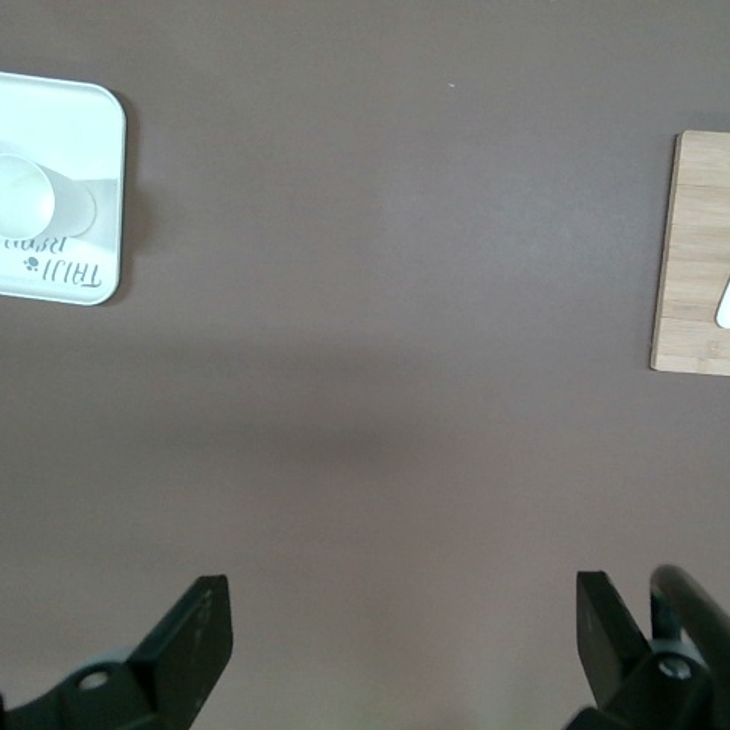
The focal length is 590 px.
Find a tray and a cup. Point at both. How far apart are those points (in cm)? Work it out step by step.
Tray: at (67, 125), depth ≈ 59.0 cm
Cup: at (20, 198), depth ≈ 56.9 cm
Gap across the image ≈ 8.6 cm
Depth gap = 59.0 - 56.9 = 2.1 cm
Total distance = sqrt(gap across the image^2 + depth gap^2) = sqrt(8.6^2 + 2.1^2) = 8.9 cm
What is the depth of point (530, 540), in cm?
64.8
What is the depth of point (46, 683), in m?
0.684
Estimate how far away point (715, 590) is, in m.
0.652
